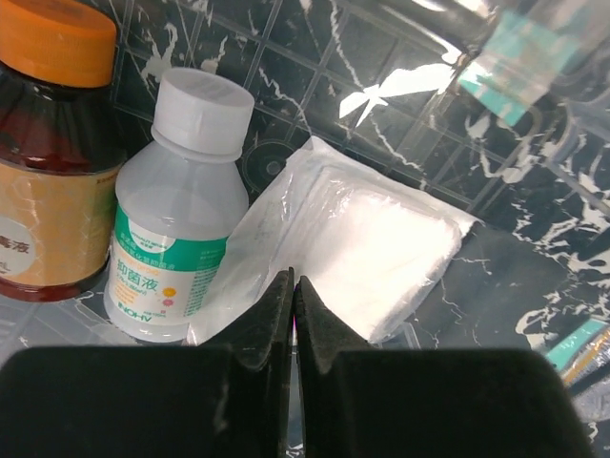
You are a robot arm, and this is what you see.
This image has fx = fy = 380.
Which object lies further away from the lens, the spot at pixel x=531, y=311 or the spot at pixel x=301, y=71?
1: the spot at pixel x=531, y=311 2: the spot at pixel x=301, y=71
1
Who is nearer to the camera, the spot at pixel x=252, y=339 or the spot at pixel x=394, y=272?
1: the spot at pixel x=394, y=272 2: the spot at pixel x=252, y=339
2
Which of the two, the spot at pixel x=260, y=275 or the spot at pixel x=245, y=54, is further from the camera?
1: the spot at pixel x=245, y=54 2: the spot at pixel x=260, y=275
2
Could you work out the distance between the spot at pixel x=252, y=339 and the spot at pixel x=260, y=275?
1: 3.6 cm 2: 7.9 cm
2
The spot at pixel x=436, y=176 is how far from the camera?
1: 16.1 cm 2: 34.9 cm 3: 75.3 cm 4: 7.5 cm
1
